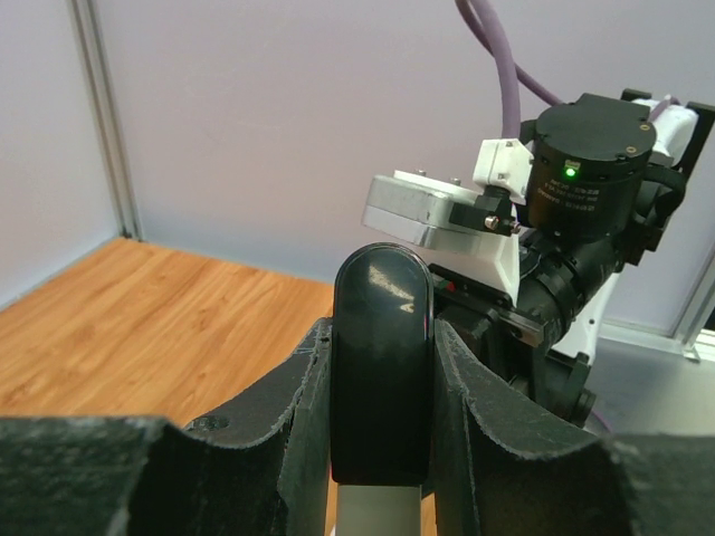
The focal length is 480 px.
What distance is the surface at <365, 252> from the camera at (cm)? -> 13.2 centimeters
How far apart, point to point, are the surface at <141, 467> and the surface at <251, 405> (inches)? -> 2.0 inches
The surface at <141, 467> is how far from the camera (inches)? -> 1.3 inches
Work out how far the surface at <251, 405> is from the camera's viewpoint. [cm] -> 8.4 centimeters
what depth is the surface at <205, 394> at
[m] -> 0.612 meters
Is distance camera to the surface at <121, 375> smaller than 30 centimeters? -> no
